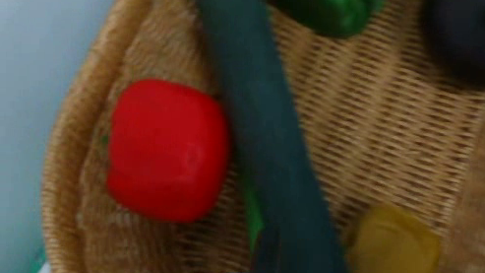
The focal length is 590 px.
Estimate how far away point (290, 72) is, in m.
0.388
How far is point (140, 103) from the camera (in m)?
0.314
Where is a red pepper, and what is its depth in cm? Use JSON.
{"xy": [164, 151], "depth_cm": 31.2}
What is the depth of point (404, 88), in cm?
38.3
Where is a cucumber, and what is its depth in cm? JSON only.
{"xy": [249, 86], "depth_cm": 31.2}
